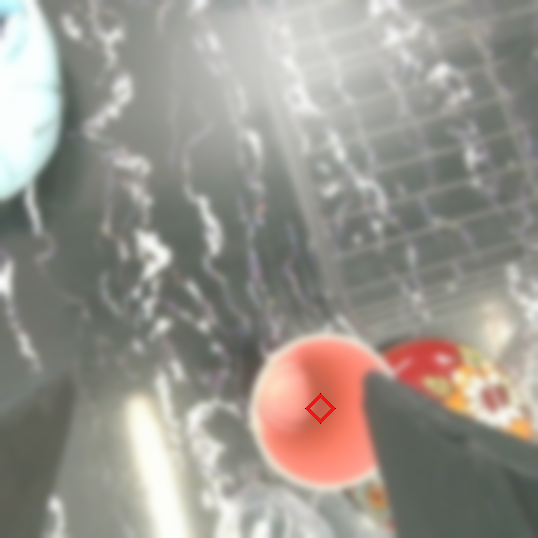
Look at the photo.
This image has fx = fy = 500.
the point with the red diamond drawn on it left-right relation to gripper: right
